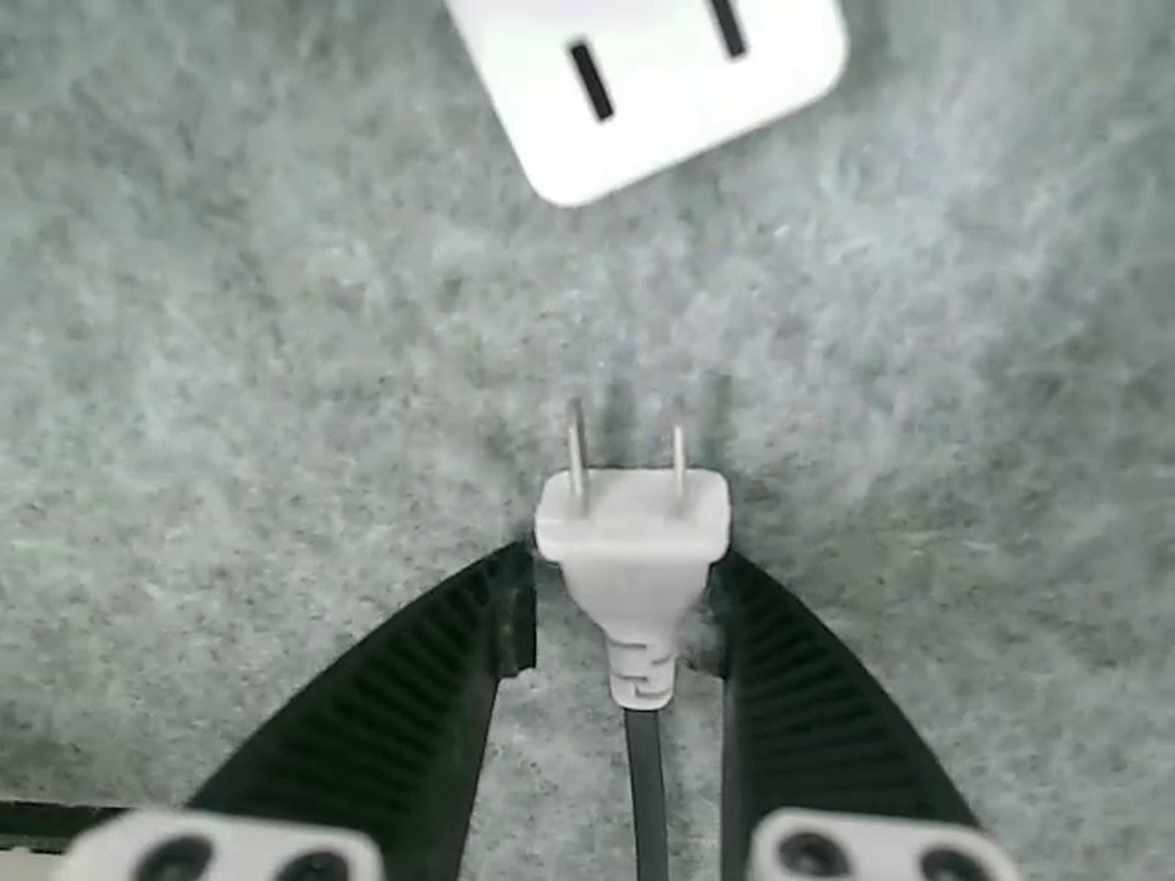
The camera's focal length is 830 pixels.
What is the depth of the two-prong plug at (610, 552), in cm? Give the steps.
Real span ≈ 2.3 cm
Edges: (535, 524), (703, 587)
Span in pixels = sqrt((703 - 535)^2 + (587 - 524)^2) = 179 px
Distance = focal length * real span / span in pixels = 830 * 2.3 / 179 = 10.7 cm
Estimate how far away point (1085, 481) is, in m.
0.107
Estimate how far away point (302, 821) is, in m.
0.078
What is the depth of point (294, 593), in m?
0.126
